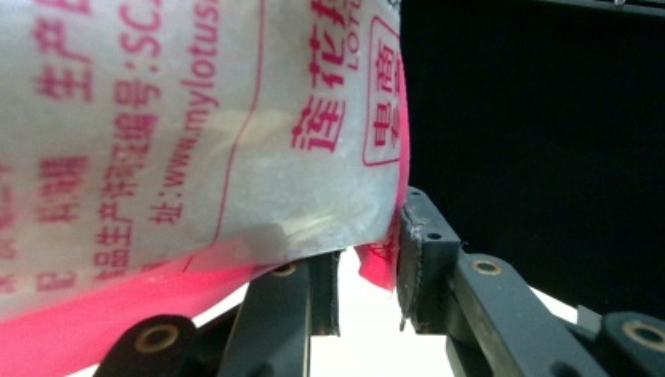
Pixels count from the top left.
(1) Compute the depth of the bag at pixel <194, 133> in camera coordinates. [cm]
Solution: 5.1 centimeters
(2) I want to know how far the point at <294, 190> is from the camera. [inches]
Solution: 2.6 inches
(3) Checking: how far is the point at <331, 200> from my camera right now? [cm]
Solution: 7.1 centimeters
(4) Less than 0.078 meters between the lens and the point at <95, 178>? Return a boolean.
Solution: true
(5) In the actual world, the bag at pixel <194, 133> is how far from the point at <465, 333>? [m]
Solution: 0.065 meters
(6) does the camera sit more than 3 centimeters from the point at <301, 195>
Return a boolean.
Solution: true
